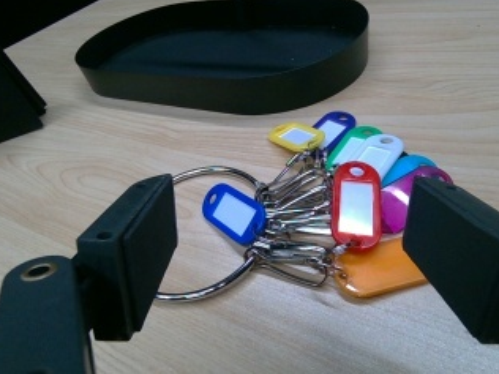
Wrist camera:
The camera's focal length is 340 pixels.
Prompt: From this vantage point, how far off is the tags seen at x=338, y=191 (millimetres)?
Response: 155 millimetres

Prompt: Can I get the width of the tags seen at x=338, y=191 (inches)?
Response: 0.8 inches

